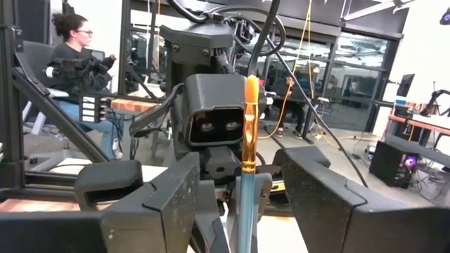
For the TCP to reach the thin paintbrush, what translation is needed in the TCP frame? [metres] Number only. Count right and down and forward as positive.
(+0.003, -0.036, +0.011)
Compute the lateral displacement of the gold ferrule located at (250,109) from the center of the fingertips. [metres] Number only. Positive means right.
+0.002
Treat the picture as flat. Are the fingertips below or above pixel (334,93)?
below
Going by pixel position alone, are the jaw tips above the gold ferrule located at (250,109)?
no
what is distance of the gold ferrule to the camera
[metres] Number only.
0.107
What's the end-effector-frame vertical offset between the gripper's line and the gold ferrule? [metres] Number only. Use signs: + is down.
-0.025
